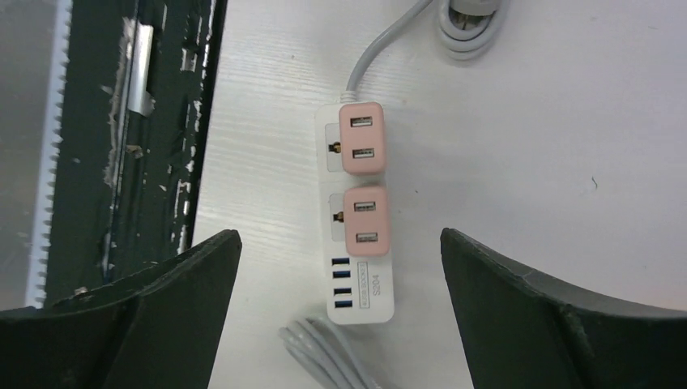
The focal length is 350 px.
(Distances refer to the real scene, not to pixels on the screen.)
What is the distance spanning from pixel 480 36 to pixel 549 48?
5.8 cm

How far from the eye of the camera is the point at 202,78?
0.279 meters

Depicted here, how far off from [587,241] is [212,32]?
13.30 inches

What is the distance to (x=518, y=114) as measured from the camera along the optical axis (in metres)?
0.268

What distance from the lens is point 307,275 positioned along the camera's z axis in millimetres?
281

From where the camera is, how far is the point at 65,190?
0.284 m

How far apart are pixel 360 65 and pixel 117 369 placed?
9.74 inches

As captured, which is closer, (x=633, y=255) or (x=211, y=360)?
(x=211, y=360)

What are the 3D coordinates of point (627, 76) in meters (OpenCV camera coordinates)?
(0.216, -0.090, 0.263)

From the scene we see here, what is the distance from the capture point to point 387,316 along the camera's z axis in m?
0.250

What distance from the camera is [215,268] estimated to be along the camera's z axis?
0.398 feet

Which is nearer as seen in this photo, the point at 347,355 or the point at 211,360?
the point at 211,360

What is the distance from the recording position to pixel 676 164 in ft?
0.868

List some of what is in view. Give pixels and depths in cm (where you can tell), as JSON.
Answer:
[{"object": "cable", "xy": [386, 39]}, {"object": "white power strip", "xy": [356, 289], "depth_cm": 25.1}]

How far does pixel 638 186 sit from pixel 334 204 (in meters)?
0.234

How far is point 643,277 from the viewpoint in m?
0.270

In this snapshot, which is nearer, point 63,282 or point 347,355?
point 347,355

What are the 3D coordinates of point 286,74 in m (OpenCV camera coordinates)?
(-0.044, -0.096, 0.276)
